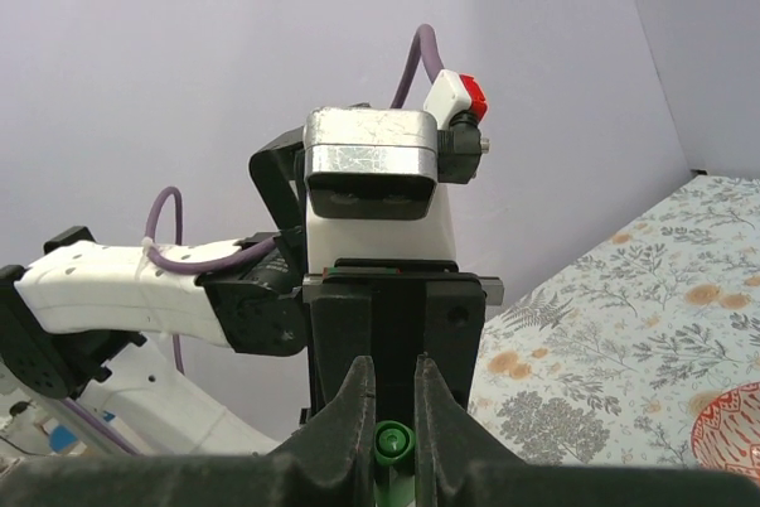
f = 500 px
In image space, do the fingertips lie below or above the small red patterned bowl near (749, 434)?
above
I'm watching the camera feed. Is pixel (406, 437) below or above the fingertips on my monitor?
below
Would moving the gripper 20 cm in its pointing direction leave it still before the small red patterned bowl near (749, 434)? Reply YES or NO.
NO
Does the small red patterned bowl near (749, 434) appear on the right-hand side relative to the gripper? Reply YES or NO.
YES
